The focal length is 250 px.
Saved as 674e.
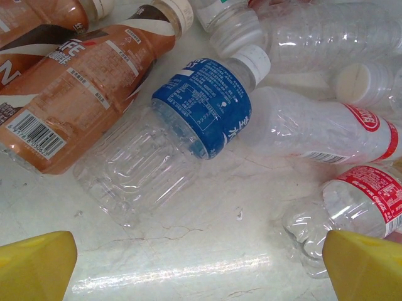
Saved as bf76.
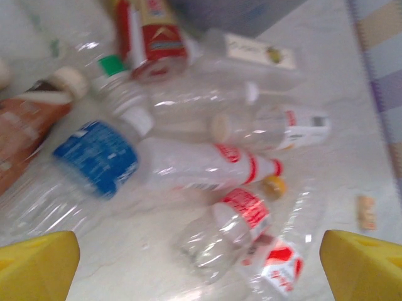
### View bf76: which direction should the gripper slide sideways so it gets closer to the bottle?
Right.

